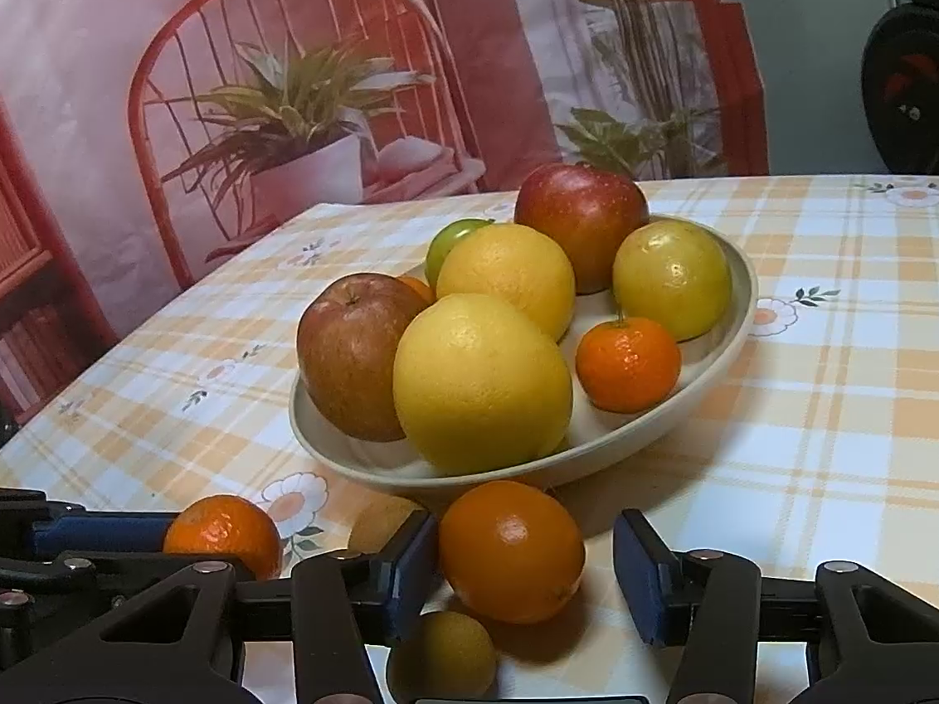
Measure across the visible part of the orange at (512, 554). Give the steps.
Real size ≈ 3.4 cm
Endpoints: (512, 481), (512, 625)
Apparent size = 625 − 481 = 144 px
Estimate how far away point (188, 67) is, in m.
0.575
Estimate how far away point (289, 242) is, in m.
0.576
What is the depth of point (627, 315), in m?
0.235
